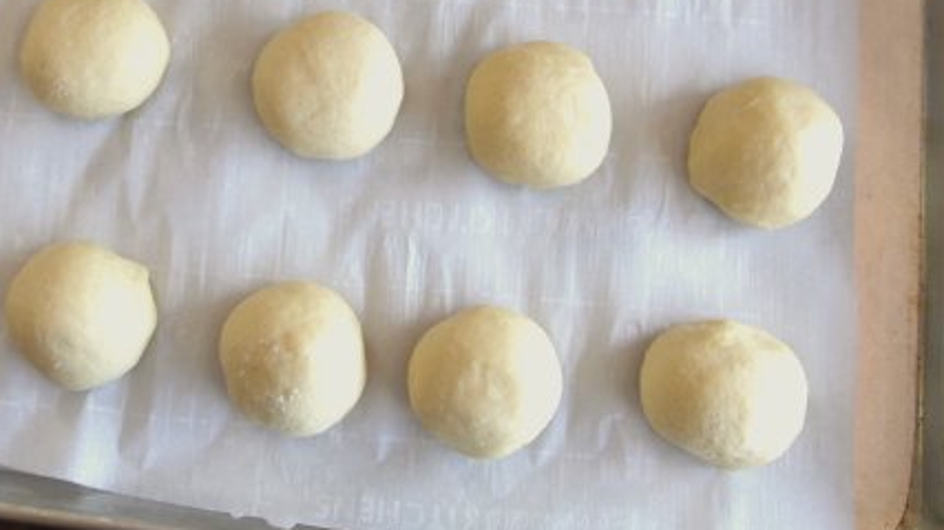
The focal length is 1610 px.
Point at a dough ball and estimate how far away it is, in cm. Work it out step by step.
Location: (724, 391)
Opposite edges: (644, 363), (801, 420)
Span in pixels = √((801 − 644)² + (420 − 363)²) = 167 px
Real span ≈ 5.7 cm
Distance from the camera = focal length × real span ÷ span in pixels = 1610 × 5.7 ÷ 167 = 55.0 cm
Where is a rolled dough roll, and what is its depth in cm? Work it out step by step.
Location: (766, 151)
Opposite edges: (686, 171), (843, 131)
Span in pixels = √((843 − 686)² + (171 − 131)²) = 162 px
Real span ≈ 5.7 cm
Distance from the camera = focal length × real span ÷ span in pixels = 1610 × 5.7 ÷ 162 = 56.6 cm
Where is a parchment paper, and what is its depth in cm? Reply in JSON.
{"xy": [376, 199], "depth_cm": 59.0}
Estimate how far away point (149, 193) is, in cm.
59.4
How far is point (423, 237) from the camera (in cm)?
58.6
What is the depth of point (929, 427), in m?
0.560
